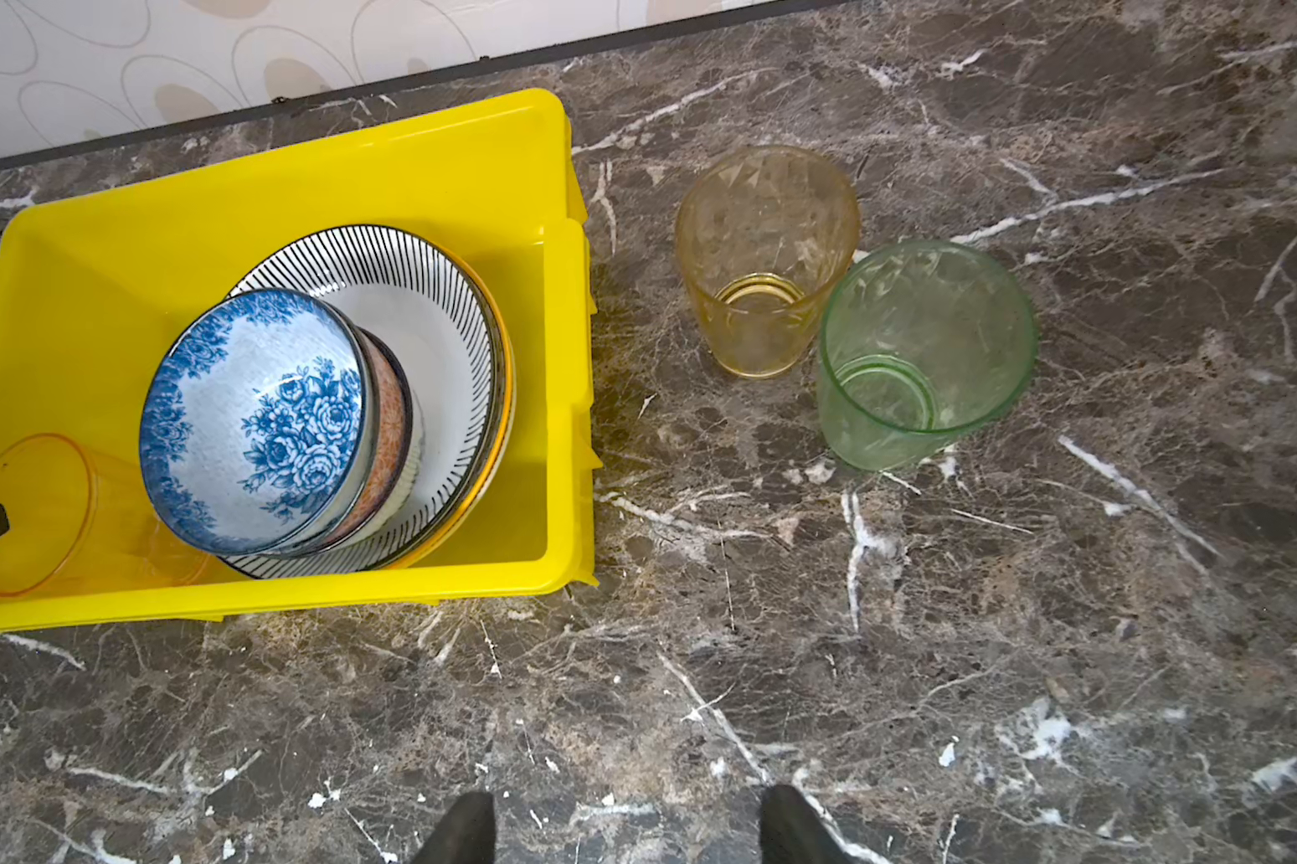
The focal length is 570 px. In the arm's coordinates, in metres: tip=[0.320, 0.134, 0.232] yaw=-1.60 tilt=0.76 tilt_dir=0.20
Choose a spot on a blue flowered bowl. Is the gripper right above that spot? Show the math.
Blue flowered bowl: at (262, 416)
Going straight down, the gripper lands at: (709, 708)
Gap right in the picture ≈ -0.222 m
Gap up in the picture ≈ 0.143 m
Picture right, in the arm's axes = (cos(yaw), sin(yaw)) = (cos(-1.60), sin(-1.60)) = (-0.029, -1.000)
Picture up, in the arm's axes = (-sin(yaw), cos(yaw)) = (1.000, -0.029)
Move = gap right · picture right + gap up · picture up = -0.222 · (-0.029, -1.000) + 0.143 · (1.000, -0.029) = (0.149, 0.218) m
Target = tip + move = (0.320, 0.134) + (0.149, 0.218) = (0.469, 0.352) m
Length of the move = √(0.149² + 0.218²) = 0.264 m
Lined up (within 0.02 m)? 0.264 ≥ 0.02, so no
